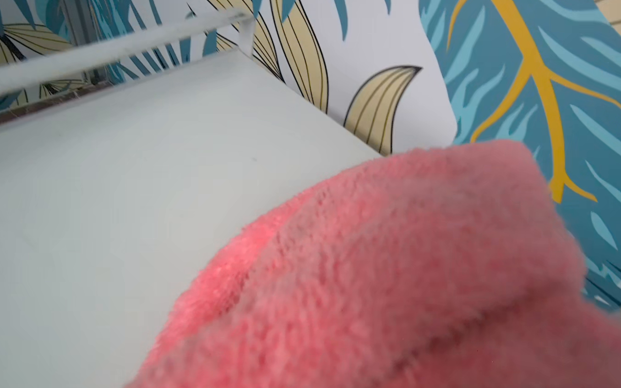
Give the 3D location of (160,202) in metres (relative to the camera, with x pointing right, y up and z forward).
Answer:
(-0.066, -0.004, 0.144)

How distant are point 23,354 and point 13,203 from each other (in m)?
0.054

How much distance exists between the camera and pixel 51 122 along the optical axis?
0.501ft

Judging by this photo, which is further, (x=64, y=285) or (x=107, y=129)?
(x=107, y=129)

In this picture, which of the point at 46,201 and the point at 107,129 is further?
the point at 107,129

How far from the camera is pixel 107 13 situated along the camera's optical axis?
591 millimetres

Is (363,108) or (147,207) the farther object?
(363,108)

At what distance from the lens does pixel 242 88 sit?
206 millimetres

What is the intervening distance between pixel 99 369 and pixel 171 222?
0.183 ft

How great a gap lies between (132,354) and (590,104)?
0.362 metres

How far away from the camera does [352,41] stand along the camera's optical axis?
0.355 m

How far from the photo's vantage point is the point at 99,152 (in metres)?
0.151

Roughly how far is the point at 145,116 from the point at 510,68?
0.984ft

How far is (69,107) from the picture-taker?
161mm

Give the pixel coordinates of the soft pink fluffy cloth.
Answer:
[381,301]

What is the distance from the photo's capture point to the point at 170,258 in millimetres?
130

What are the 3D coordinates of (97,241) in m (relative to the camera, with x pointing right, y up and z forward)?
(-0.082, -0.018, 0.127)

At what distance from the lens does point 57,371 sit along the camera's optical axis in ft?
0.335
